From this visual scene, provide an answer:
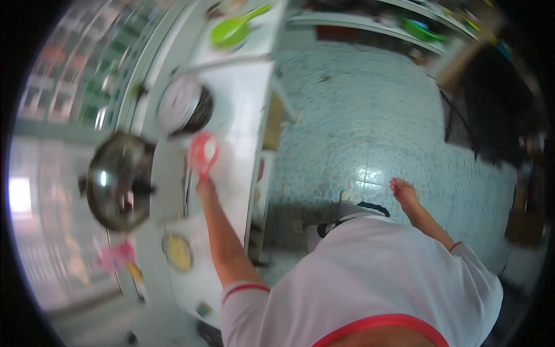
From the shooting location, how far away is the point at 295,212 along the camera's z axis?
1345 mm

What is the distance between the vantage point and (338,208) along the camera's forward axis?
123.3 centimetres

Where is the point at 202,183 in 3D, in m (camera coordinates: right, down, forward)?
(-0.253, 0.008, 0.536)

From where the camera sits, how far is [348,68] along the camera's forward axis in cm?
117.3

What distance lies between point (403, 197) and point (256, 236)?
0.75m

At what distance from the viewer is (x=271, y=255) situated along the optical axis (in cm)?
137.7

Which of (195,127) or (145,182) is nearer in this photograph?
(145,182)

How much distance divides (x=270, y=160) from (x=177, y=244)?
64.0 cm

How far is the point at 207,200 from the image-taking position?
1.592 feet

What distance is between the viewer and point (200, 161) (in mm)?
644

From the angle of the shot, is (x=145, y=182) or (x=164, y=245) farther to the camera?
(x=164, y=245)

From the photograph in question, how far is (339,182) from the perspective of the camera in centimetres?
126.3

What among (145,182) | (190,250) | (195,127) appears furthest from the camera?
(190,250)

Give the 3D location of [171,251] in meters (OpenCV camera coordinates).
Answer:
(-0.524, 0.337, 0.687)

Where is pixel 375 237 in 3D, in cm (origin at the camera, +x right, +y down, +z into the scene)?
(14.7, 8.9, 24.3)

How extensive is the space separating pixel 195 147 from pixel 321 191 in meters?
0.95

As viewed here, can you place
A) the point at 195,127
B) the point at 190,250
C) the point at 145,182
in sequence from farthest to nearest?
the point at 190,250
the point at 195,127
the point at 145,182

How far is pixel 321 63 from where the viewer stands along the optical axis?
121.6 centimetres

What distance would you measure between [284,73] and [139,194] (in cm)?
132.4

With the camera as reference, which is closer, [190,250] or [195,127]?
[195,127]

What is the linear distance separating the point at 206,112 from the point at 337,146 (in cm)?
96.9

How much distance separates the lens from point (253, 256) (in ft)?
3.19

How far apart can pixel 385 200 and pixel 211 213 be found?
3.858 feet
